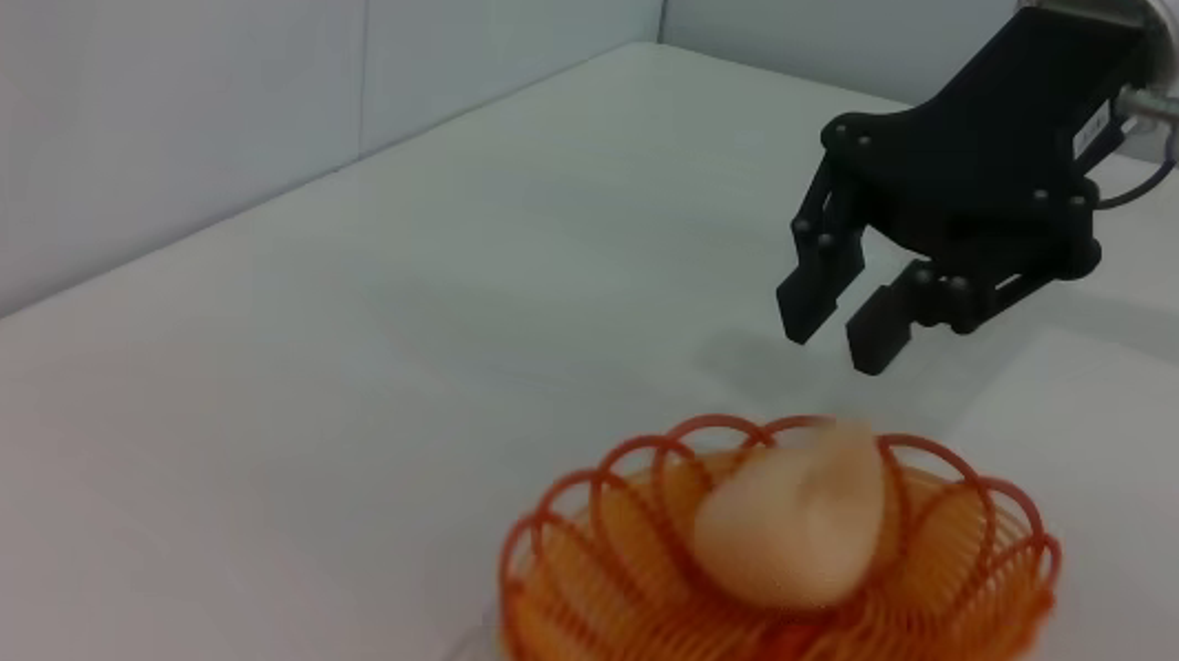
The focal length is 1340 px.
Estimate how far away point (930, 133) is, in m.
0.413
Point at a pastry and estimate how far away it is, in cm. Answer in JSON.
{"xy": [795, 513], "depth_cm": 37.9}
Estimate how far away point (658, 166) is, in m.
0.709
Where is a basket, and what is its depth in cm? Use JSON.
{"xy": [560, 593], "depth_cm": 36.9}
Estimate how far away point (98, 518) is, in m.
0.386
